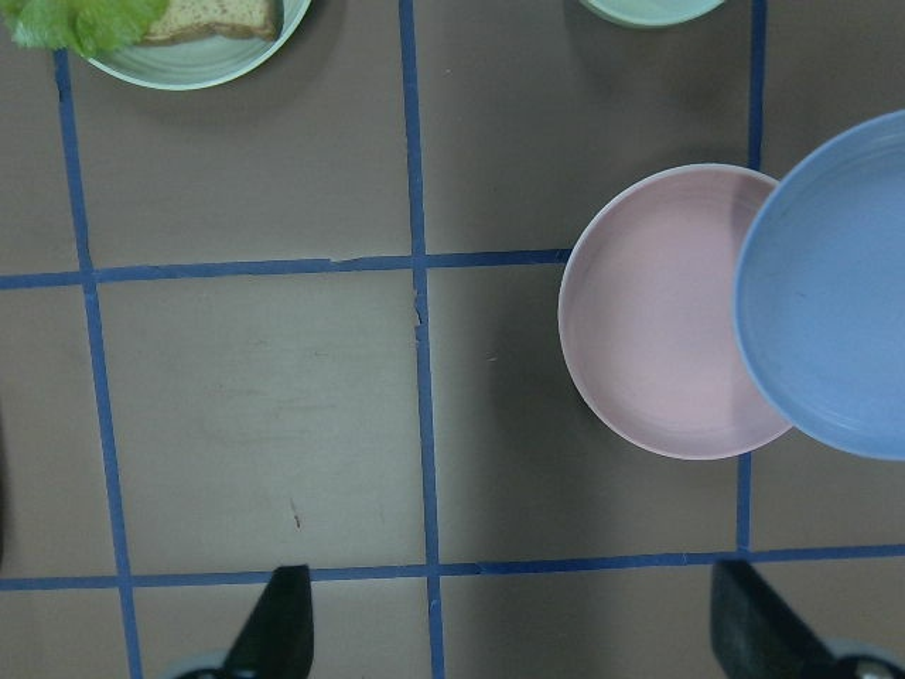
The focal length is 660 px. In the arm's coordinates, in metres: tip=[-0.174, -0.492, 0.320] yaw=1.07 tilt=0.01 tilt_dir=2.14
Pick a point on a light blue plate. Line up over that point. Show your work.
Light blue plate: pixel (822, 262)
Spot straight below the gripper: (473, 375)
Error right in the image ≈ 0.211 m
Error up in the image ≈ 0.075 m
Image right, in the arm's axes = (cos(yaw), sin(yaw)) = (cos(1.07), sin(1.07)) = (0.480, 0.877)
Image up, in the arm's axes = (-sin(yaw), cos(yaw)) = (-0.877, 0.480)
Move = error right × image right + error up × image up = 0.211 × (0.480, 0.877) + 0.075 × (-0.877, 0.480) = (0.036, 0.221) m
Target = tip + move = (-0.174, -0.492) + (0.036, 0.221) = (-0.138, -0.271) m
Length of the move = √(0.036² + 0.221²) = 0.224 m
Lined up before the move (within 0.02 m)? 0.224 ≥ 0.02, so no
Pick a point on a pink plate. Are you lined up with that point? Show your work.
Pink plate: pixel (655, 364)
Spot straight below the gripper: (473, 375)
Error right in the image ≈ 0.131 m
Error up in the image ≈ 0.006 m
Image right, in the arm's axes = (cos(yaw), sin(yaw)) = (cos(1.07), sin(1.07)) = (0.480, 0.877)
Image up, in the arm's axes = (-sin(yaw), cos(yaw)) = (-0.877, 0.480)
Move = error right × image right + error up × image up = 0.131 × (0.480, 0.877) + 0.006 × (-0.877, 0.480) = (0.058, 0.118) m
Target = tip + move = (-0.174, -0.492) + (0.058, 0.118) = (-0.116, -0.374) m
Length of the move = √(0.058² + 0.118²) = 0.131 m
Lined up (within 0.02 m)? 0.131 ≥ 0.02, so no
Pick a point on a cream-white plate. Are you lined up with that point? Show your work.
Cream-white plate: pixel (208, 62)
Spot straight below the gripper: (473, 375)
Error right in the image ≈ -0.174 m
Error up in the image ≈ 0.220 m
Image right, in the arm's axes = (cos(yaw), sin(yaw)) = (cos(1.07), sin(1.07)) = (0.480, 0.877)
Image up, in the arm's axes = (-sin(yaw), cos(yaw)) = (-0.877, 0.480)
Move = error right × image right + error up × image up = -0.174 × (0.480, 0.877) + 0.220 × (-0.877, 0.480) = (-0.276, -0.047) m
Target = tip + move = (-0.174, -0.492) + (-0.276, -0.047) = (-0.450, -0.539) m
Length of the move = √((-0.276)² + (-0.047)²) = 0.280 m
Lined up (within 0.02 m)? 0.280 ≥ 0.02, so no
